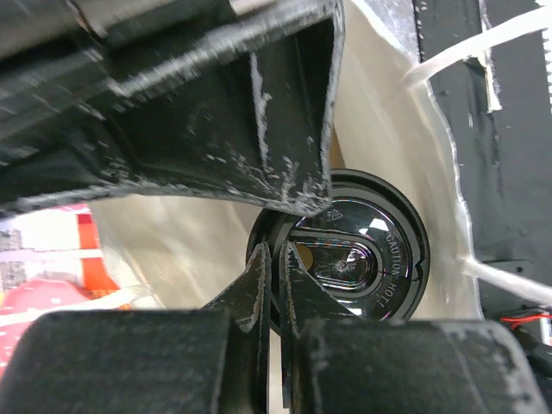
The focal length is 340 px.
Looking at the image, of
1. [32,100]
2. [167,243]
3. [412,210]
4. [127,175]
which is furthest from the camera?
[167,243]

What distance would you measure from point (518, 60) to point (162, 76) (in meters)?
0.401

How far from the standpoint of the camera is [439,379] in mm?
30

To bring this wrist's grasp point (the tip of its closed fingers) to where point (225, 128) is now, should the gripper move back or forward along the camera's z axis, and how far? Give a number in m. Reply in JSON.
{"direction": "back", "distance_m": 0.055}

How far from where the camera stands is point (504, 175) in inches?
13.81

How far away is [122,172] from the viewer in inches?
3.12

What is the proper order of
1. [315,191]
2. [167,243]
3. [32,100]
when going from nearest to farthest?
[32,100] → [315,191] → [167,243]

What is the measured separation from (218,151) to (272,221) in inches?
2.62

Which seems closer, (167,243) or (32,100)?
(32,100)

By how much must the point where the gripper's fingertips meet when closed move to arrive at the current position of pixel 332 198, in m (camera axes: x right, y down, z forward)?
(0.025, -0.023, 0.003)

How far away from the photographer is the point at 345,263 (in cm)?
15.3

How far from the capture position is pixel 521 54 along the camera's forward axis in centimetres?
34.0

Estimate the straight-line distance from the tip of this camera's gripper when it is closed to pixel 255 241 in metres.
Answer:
0.016

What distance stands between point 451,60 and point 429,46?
1.09 inches

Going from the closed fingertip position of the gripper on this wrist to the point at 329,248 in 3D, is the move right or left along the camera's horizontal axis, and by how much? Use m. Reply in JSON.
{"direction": "right", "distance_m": 0.023}

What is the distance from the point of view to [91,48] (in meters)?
0.062

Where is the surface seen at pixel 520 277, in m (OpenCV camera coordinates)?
(0.249, 0.072, 0.348)

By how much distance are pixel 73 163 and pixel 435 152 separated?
0.365 meters

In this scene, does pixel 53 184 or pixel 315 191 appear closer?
pixel 53 184

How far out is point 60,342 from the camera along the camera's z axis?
0.108ft

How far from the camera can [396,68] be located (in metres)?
0.363

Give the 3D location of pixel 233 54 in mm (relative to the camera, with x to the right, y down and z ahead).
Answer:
(-10, -34, 74)

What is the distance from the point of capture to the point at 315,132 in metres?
0.111

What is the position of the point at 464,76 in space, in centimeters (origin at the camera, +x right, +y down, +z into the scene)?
(19.4, -14.0, 35.3)

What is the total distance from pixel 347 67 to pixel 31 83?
351mm

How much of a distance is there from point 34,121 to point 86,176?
1.7 centimetres

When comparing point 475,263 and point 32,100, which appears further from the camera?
point 475,263
